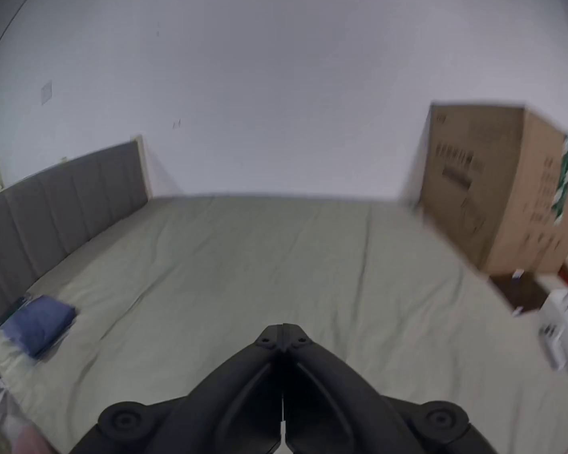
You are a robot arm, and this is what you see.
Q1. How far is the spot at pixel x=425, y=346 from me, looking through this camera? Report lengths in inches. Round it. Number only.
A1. 14

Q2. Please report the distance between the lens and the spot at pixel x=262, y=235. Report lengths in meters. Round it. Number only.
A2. 0.75

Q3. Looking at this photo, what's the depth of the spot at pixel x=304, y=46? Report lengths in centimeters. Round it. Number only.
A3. 80

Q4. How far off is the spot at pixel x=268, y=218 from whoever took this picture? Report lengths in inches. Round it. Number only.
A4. 35

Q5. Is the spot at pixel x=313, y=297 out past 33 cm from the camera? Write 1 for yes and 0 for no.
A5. 1

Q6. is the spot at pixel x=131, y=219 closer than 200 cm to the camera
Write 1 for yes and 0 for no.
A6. 1

